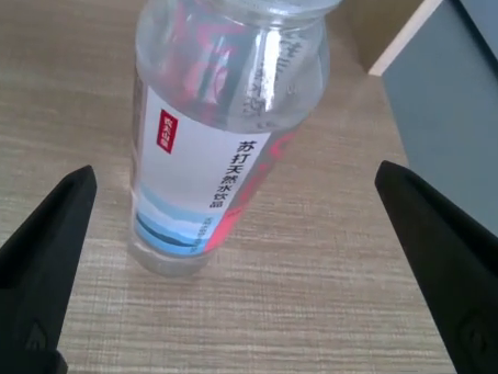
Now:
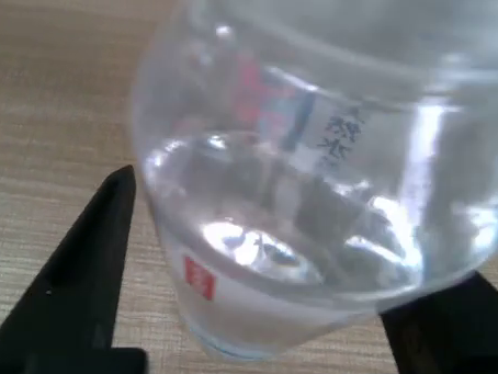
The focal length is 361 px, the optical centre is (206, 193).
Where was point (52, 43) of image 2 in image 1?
[17, 20]
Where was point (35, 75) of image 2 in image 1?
[2, 46]
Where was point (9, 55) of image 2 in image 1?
out of view
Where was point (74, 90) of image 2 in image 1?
[38, 61]
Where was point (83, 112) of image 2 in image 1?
[46, 80]
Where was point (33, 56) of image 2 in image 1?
[0, 30]
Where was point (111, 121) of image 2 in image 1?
[71, 88]
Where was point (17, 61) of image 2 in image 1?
out of view
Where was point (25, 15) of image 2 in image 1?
out of view
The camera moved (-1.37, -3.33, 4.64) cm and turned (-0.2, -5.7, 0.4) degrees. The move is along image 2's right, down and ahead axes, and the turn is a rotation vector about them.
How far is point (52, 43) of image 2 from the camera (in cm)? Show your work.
Match in image 1: (17, 20)
Lens distortion: small
With the camera's turn undone = (17, 20) rotated by (0.2, 5.7, -0.4) degrees = (59, 27)
Shift in y = 27 - 43 = -16 px
Pixels from centre = 27 - 193 = -166 px
Depth = (focal length * move down - pixels from centre * move ahead) / shift = (361 * (-3.33) - (-166) * 4.64) / (-16) = (-1202.13 - (-770.24)) / (-16) = -431.89 / (-16) = 27.0 cm
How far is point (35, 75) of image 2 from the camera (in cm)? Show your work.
Match in image 1: (2, 46)
Lens distortion: small
With the camera's turn undone = (2, 46) rotated by (0.2, 5.7, -0.4) degrees = (46, 53)
Shift in y = 53 - 75 = -22 px
Pixels from centre = 53 - 193 = -140 px
Depth = (focal length * move down - pixels from centre * move ahead) / shift = (361 * (-3.33) - (-140) * 4.64) / (-22) = (-1202.13 - (-649.6)) / (-22) = -552.53 / (-22) = 25.1 cm
